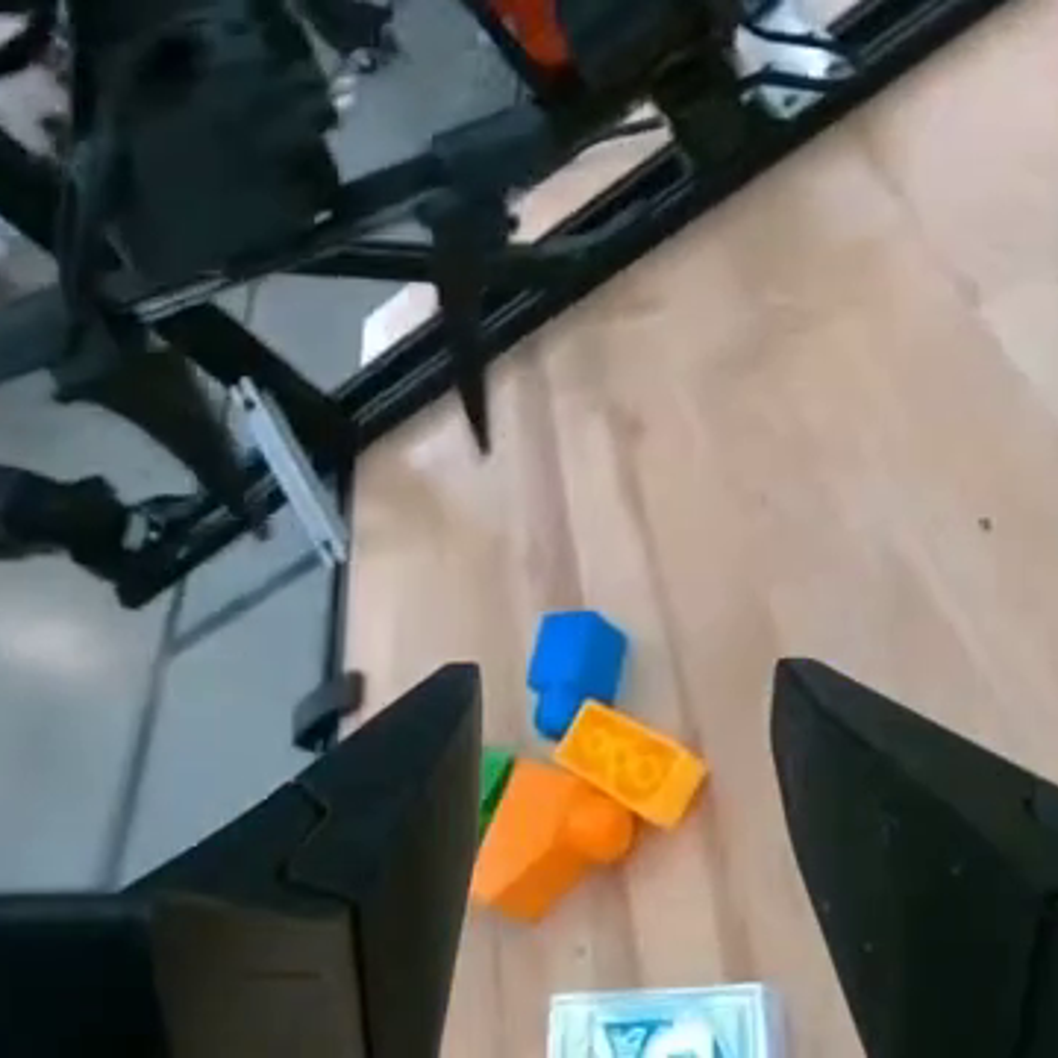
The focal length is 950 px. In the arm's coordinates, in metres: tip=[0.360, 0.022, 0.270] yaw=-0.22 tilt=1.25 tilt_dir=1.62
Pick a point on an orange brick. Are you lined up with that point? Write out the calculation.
Orange brick: at (633, 762)
Where the gripper would land if lowered straight down: right of the picture
Offset right in the picture ≈ -0.140 m
Offset up in the picture ≈ 0.156 m
Picture right, in the arm's axes = (cos(yaw), sin(yaw)) = (cos(-0.22), sin(-0.22)) = (0.976, -0.218)
Picture up, in the arm's axes = (-sin(yaw), cos(yaw)) = (0.218, 0.976)
Move = offset right × picture right + offset up × picture up = -0.140 × (0.976, -0.218) + 0.156 × (0.218, 0.976) = (-0.103, 0.183) m
Goal = tip + move = (0.360, 0.022) + (-0.103, 0.183) = (0.257, 0.205) m
Distance to move = √((-0.103)² + 0.183²) = 0.210 m
Lined up (within 0.02 m)? 0.210 ≥ 0.02, so no
